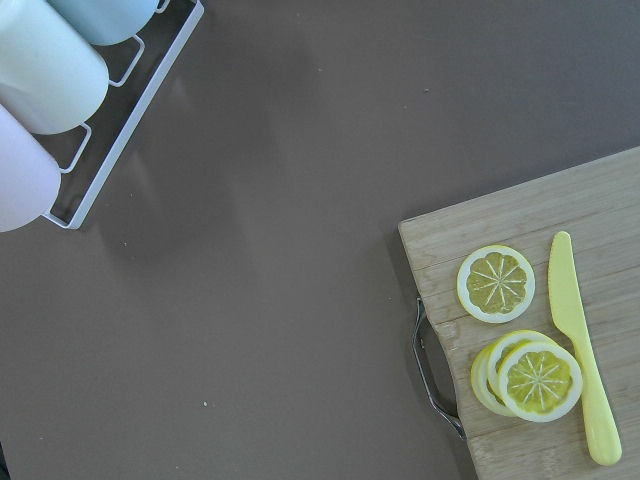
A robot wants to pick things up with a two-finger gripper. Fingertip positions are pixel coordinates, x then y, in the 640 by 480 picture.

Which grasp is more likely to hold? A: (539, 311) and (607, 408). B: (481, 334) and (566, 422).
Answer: B

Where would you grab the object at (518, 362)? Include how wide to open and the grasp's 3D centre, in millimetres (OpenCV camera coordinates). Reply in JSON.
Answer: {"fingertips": [[497, 322], [550, 428]], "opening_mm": 85, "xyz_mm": [152, 99, 347]}

